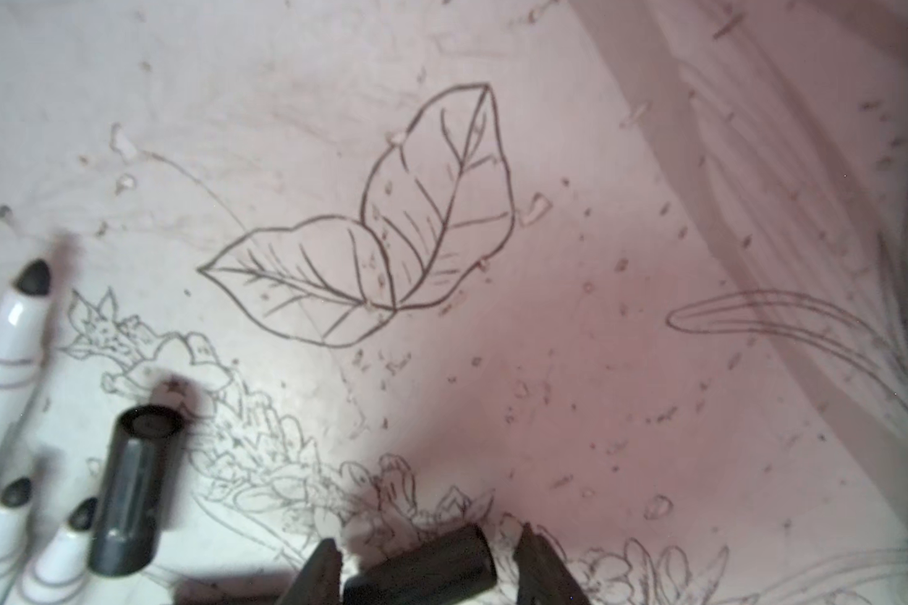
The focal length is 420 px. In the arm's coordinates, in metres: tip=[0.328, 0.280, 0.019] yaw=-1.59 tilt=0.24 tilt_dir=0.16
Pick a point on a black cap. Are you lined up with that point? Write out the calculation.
Black cap: pixel (418, 584)
Where the gripper would land: (425, 558)
Offset right in the image ≈ -0.002 m
Offset up in the image ≈ -0.005 m
Image right, in the arm's axes = (cos(yaw), sin(yaw)) = (cos(-1.59), sin(-1.59)) = (-0.019, -1.000)
Image up, in the arm's axes = (-sin(yaw), cos(yaw)) = (1.000, -0.019)
Move = offset right × image right + offset up × image up = -0.002 × (-0.019, -1.000) + (-0.005) × (1.000, -0.019) = (-0.005, 0.002) m
Target = tip + move = (0.328, 0.280) + (-0.005, 0.002) = (0.323, 0.282) m
Distance to move = √((-0.005)² + 0.002²) = 0.005 m
Lined up (within 0.02 m)? 0.005 < 0.02, so yes
